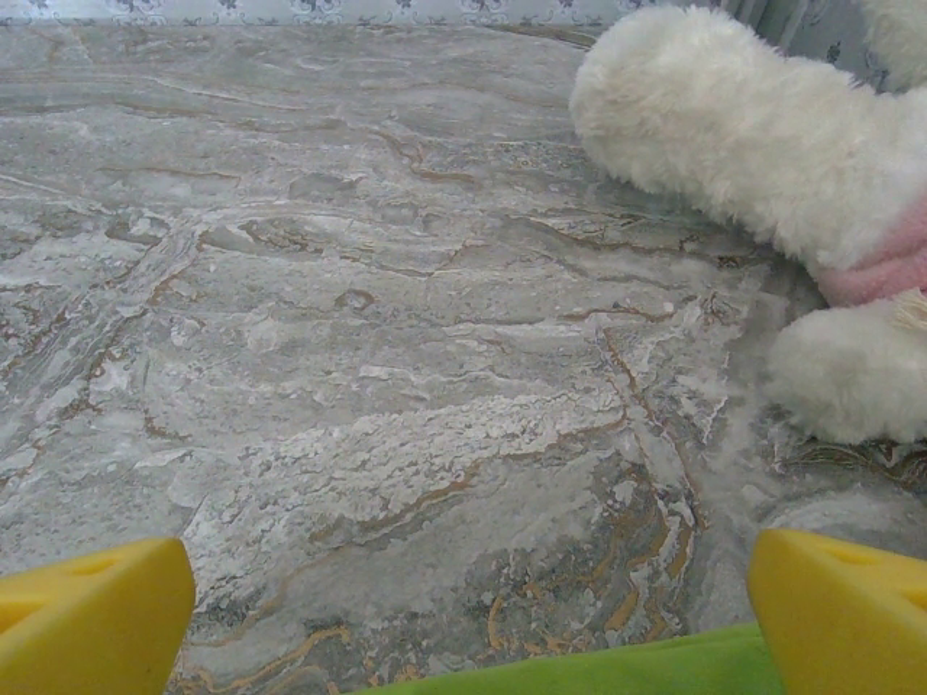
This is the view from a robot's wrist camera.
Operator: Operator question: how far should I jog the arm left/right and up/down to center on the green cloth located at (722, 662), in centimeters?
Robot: right: 5.6 centimeters, then down: 4.5 centimeters
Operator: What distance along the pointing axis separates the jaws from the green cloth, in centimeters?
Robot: approx. 1.4 centimeters
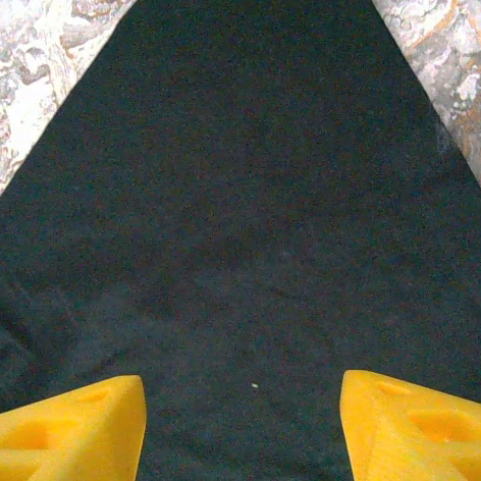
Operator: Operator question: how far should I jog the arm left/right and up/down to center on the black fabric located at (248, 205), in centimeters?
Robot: right: 0.4 centimeters, then up: 0.8 centimeters
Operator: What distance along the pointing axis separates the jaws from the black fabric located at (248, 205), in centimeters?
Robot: approx. 10.5 centimeters
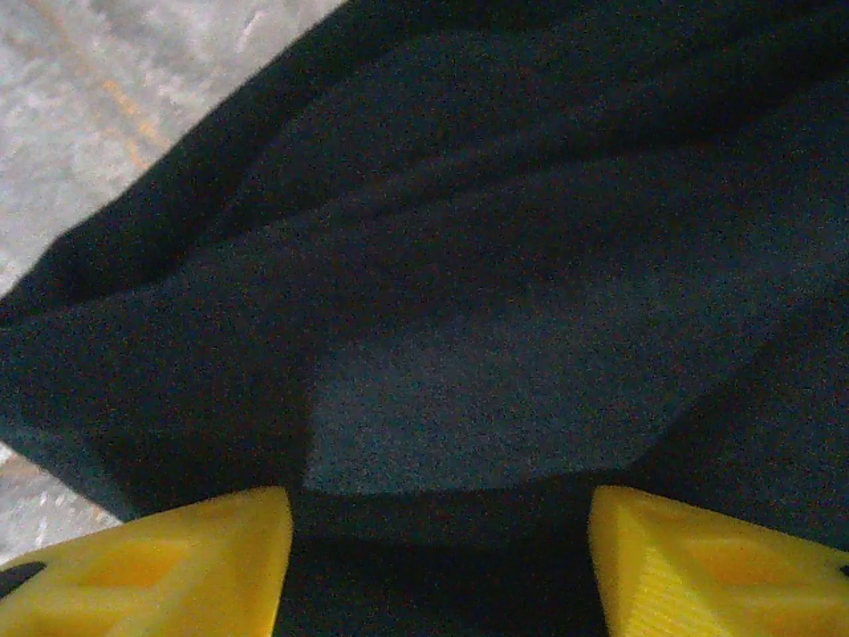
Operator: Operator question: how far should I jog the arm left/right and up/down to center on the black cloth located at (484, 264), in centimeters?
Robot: right: 0.7 centimeters, then up: 4.6 centimeters
